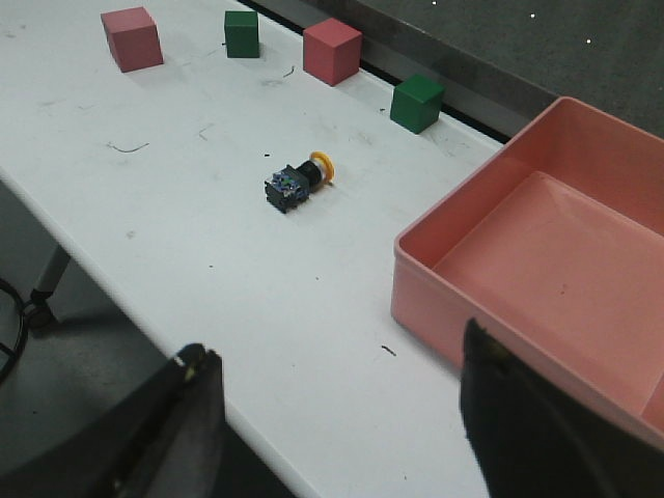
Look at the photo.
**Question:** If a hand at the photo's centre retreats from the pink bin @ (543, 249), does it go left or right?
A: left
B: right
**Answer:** A: left

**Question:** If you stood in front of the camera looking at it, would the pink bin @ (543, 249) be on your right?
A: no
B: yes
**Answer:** A: no

